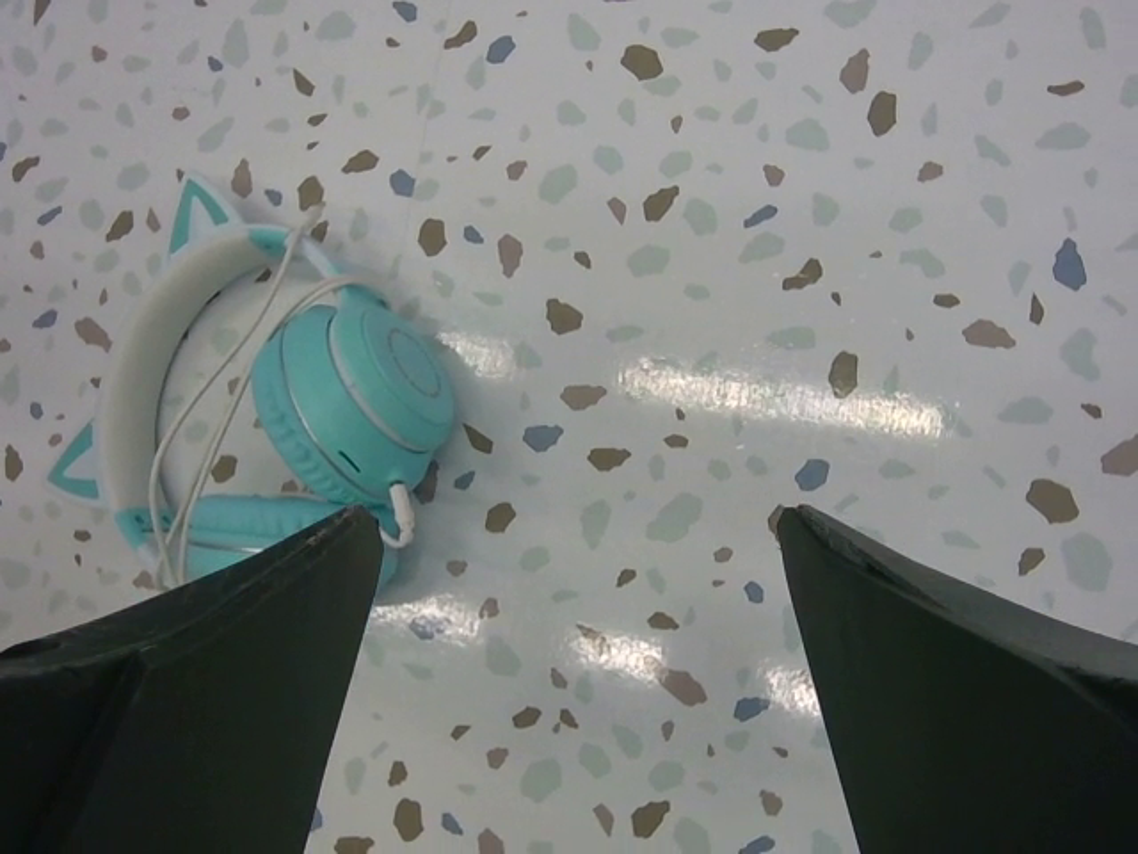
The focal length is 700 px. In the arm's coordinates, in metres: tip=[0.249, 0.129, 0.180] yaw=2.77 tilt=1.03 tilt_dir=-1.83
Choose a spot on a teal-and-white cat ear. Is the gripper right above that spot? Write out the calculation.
Teal-and-white cat ear: at (207, 212)
Where the gripper would land: (648, 529)
Offset right in the image ≈ -0.204 m
Offset up in the image ≈ 0.149 m
Image right, in the arm's axes = (cos(yaw), sin(yaw)) = (cos(2.77), sin(2.77)) = (-0.932, 0.363)
Image up, in the arm's axes = (-sin(yaw), cos(yaw)) = (-0.363, -0.932)
Move = offset right * image right + offset up * image up = -0.204 * (-0.932, 0.363) + 0.149 * (-0.363, -0.932) = (0.136, -0.213) m
Target = tip + move = (0.249, 0.129) + (0.136, -0.213) = (0.385, -0.084) m
Distance to move = sqrt(0.136^2 + (-0.213)^2) = 0.253 m
Lined up (within 0.02 m)? 0.253 >= 0.02, so no
